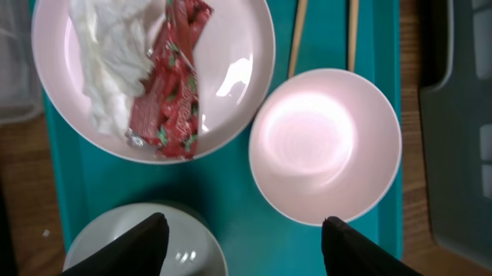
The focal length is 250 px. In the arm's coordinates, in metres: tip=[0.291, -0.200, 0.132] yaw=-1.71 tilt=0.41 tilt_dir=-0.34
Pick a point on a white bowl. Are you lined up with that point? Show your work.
White bowl: at (322, 146)
Spot straight below the gripper: (232, 167)
Gap right in the image ≈ 0.081 m
Gap up in the image ≈ 0.020 m
Image right, in the arm's axes = (cos(yaw), sin(yaw)) = (cos(-1.71), sin(-1.71)) = (-0.139, -0.990)
Image up, in the arm's axes = (-sin(yaw), cos(yaw)) = (0.990, -0.139)
Move = gap right · image right + gap up · image up = 0.081 · (-0.139, -0.990) + 0.020 · (0.990, -0.139) = (0.009, -0.083) m
Goal = tip + move = (0.291, -0.200) + (0.009, -0.083) = (0.300, -0.283) m
Length of the move = √(0.009² + (-0.083)²) = 0.083 m
Lined up (within 0.02 m)? 0.083 ≥ 0.02, so no
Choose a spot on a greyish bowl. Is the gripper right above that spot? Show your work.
Greyish bowl: at (178, 236)
Spot straight below the gripper: (232, 167)
Gap right in the image ≈ -0.047 m
Gap up in the image ≈ -0.059 m
Image right, in the arm's axes = (cos(yaw), sin(yaw)) = (cos(-1.71), sin(-1.71)) = (-0.139, -0.990)
Image up, in the arm's axes = (-sin(yaw), cos(yaw)) = (0.990, -0.139)
Move = gap right · image right + gap up · image up = -0.047 · (-0.139, -0.990) + (-0.059) · (0.990, -0.139) = (-0.052, 0.055) m
Goal = tip + move = (0.291, -0.200) + (-0.052, 0.055) = (0.239, -0.145) m
Length of the move = √((-0.052)² + 0.055²) = 0.076 m
Lined up (within 0.02 m)? 0.076 ≥ 0.02, so no
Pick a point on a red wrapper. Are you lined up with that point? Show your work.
Red wrapper: at (165, 84)
Spot straight below the gripper: (232, 167)
Gap right in the image ≈ -0.052 m
Gap up in the image ≈ 0.068 m
Image right, in the arm's axes = (cos(yaw), sin(yaw)) = (cos(-1.71), sin(-1.71)) = (-0.139, -0.990)
Image up, in the arm's axes = (-sin(yaw), cos(yaw)) = (0.990, -0.139)
Move = gap right · image right + gap up · image up = -0.052 · (-0.139, -0.990) + 0.068 · (0.990, -0.139) = (0.075, 0.042) m
Goal = tip + move = (0.291, -0.200) + (0.075, 0.042) = (0.366, -0.158) m
Length of the move = √(0.075² + 0.042²) = 0.086 m
Lined up (within 0.02 m)? 0.086 ≥ 0.02, so no
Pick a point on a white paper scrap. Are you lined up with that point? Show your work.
White paper scrap: at (103, 65)
Spot straight below the gripper: (232, 167)
Gap right in the image ≈ -0.100 m
Gap up in the image ≈ 0.083 m
Image right, in the arm's axes = (cos(yaw), sin(yaw)) = (cos(-1.71), sin(-1.71)) = (-0.139, -0.990)
Image up, in the arm's axes = (-sin(yaw), cos(yaw)) = (0.990, -0.139)
Move = gap right · image right + gap up · image up = -0.100 · (-0.139, -0.990) + 0.083 · (0.990, -0.139) = (0.096, 0.087) m
Goal = tip + move = (0.291, -0.200) + (0.096, 0.087) = (0.387, -0.113) m
Length of the move = √(0.096² + 0.087²) = 0.130 m
Lined up (within 0.02 m)? 0.130 ≥ 0.02, so no
